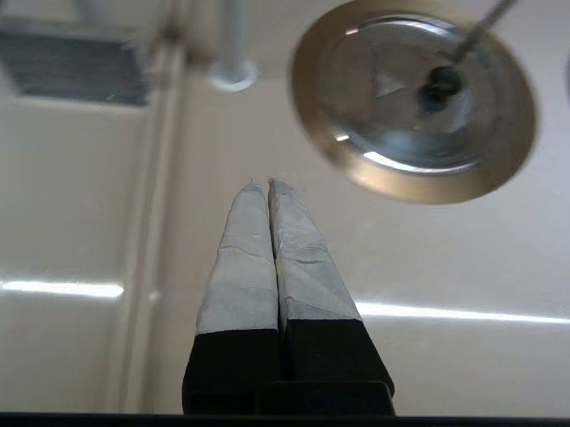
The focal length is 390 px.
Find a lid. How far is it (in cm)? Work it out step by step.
Position in the image: (403, 128)
Endpoints: (292, 102), (535, 102)
Apparent size = 535 − 292 = 243 px
Actual size ≈ 31.7 cm
Depth = focal length × actual size / apparent size = 390 × 31.7 / 243 = 50.9 cm
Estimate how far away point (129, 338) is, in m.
0.361
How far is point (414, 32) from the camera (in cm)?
52.1
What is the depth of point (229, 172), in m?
0.435
